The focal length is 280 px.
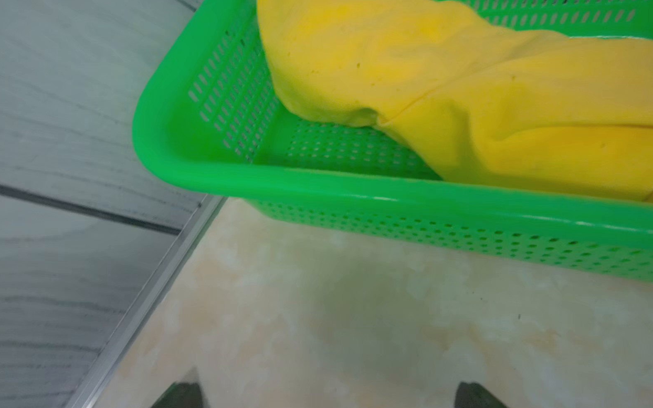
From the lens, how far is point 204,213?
24.7 cm

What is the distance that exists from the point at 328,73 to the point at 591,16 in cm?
23.1

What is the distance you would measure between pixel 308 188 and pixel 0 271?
0.703 ft

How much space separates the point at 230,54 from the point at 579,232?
0.741 ft

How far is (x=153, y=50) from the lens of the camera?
224 mm

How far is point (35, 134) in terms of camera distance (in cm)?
17.2

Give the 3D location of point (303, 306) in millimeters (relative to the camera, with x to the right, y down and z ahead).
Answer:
(-16, 64, 181)

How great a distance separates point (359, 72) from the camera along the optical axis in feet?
0.593

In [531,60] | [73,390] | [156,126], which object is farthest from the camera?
[73,390]

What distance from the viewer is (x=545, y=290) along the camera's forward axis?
165 millimetres

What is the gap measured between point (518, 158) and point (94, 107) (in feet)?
0.881

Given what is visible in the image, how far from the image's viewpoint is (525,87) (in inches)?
5.22

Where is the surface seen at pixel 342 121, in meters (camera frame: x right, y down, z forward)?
(0.012, -0.060, 0.223)

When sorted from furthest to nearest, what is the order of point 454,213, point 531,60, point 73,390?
point 73,390, point 531,60, point 454,213

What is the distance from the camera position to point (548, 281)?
6.60 inches

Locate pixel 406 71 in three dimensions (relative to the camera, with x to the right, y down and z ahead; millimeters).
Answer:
(45, -71, 167)

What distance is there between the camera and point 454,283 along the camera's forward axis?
0.573 feet

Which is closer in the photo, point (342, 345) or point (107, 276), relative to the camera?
point (342, 345)

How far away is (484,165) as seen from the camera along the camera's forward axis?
14.6 cm

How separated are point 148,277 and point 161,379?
102 mm

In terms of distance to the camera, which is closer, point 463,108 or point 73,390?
point 463,108

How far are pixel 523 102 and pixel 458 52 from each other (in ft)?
0.171

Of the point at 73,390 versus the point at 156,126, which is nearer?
the point at 156,126
